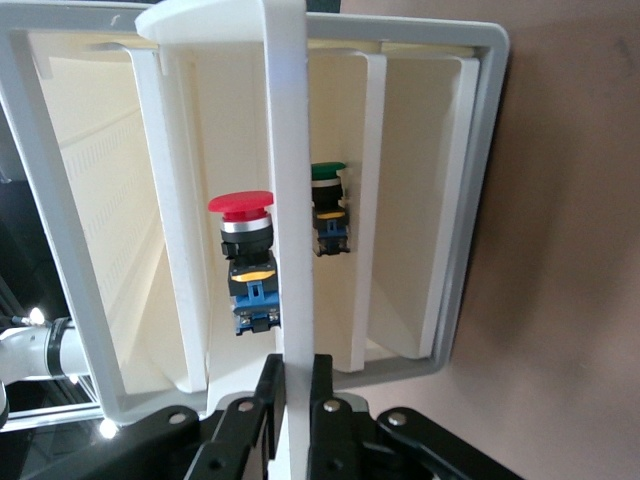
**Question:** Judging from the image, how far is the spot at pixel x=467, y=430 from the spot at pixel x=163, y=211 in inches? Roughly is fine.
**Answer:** 12

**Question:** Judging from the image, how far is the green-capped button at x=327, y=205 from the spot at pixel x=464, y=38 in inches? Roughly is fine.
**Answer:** 6

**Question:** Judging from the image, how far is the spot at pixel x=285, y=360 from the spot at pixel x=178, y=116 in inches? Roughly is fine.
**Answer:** 7

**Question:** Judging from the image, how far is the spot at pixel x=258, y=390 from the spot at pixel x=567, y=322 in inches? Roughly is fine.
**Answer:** 7

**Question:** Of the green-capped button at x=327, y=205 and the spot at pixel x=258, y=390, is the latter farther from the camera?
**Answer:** No

